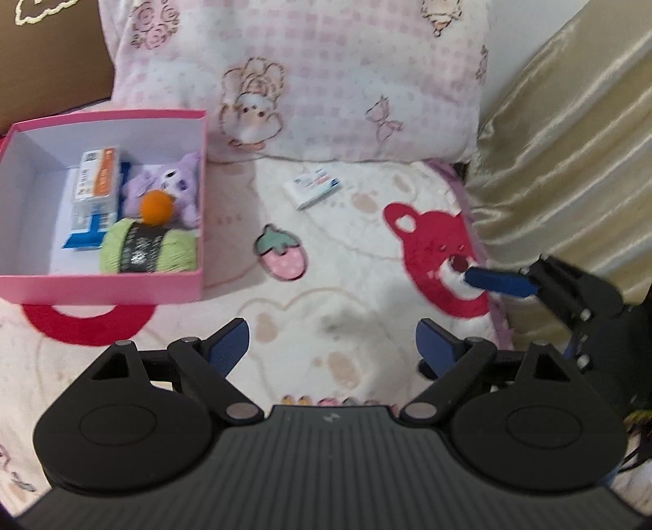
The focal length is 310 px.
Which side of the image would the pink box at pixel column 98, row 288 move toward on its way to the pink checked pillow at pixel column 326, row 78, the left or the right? right
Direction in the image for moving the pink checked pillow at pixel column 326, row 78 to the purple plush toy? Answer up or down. down
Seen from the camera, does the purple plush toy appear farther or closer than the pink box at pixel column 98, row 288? farther
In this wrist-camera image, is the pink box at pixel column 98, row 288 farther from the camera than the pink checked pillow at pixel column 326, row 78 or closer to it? closer
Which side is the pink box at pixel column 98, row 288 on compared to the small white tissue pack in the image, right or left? left
